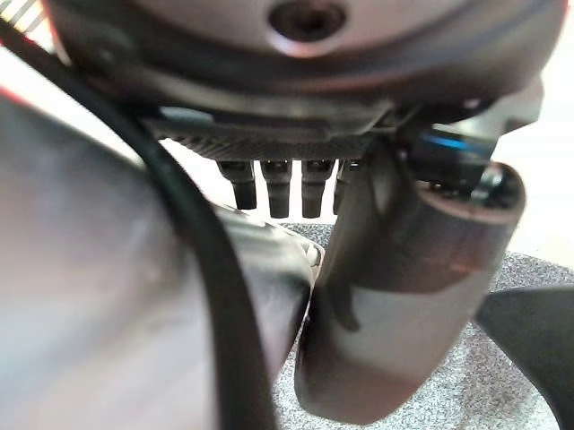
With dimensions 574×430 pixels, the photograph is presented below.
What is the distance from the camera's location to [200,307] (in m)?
0.060

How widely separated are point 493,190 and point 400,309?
3.4 cm

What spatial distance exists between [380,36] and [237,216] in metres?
0.058

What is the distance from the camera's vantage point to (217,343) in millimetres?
63

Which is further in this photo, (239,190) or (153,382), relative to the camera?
(239,190)

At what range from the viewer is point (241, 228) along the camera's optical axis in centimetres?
8.3

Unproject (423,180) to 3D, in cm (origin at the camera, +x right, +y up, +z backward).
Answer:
(2.6, 1.0, -5.8)

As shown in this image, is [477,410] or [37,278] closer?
[37,278]

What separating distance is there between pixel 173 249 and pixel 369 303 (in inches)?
1.92

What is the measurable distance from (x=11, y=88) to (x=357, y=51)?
0.206ft

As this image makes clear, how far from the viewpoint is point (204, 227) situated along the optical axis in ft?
0.212

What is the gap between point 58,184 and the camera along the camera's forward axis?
46 millimetres

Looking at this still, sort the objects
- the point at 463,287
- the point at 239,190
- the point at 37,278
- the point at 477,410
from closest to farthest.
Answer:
1. the point at 37,278
2. the point at 463,287
3. the point at 239,190
4. the point at 477,410

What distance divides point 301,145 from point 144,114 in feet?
0.126

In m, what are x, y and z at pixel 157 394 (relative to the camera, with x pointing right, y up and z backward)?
(-0.027, -0.032, -0.053)

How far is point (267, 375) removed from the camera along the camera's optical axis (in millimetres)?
72

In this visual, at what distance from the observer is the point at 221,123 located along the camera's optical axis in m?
0.063

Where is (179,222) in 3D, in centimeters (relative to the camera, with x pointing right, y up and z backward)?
(-2.7, 0.1, -6.0)

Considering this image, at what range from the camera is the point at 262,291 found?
0.077 metres

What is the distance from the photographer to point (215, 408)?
6.1 cm

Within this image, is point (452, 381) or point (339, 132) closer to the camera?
point (339, 132)

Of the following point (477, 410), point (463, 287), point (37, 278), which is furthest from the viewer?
point (477, 410)
